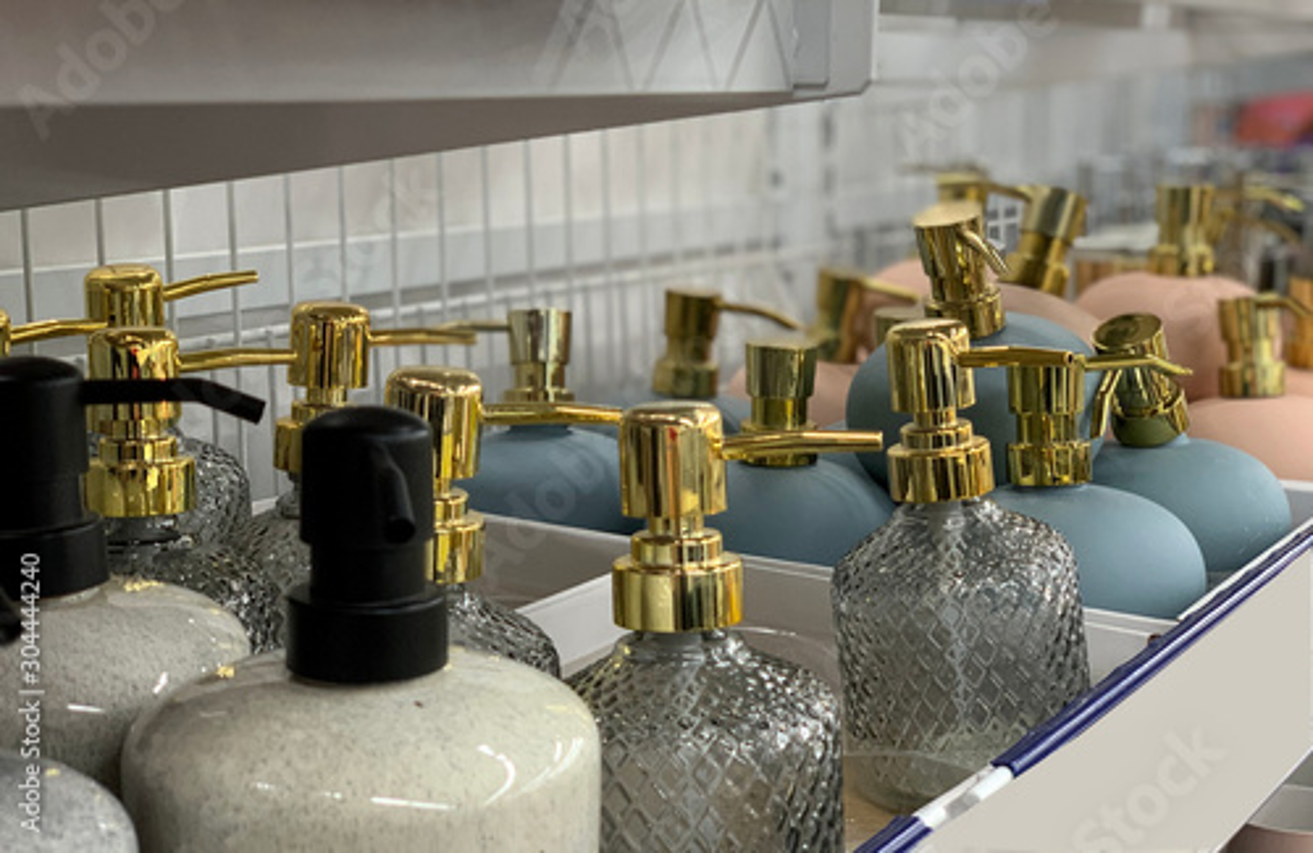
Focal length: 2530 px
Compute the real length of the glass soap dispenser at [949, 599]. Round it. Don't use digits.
sixteen centimetres

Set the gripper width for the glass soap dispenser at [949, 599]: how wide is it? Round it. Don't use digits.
eight centimetres

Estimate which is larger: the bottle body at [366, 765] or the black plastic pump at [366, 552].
the bottle body

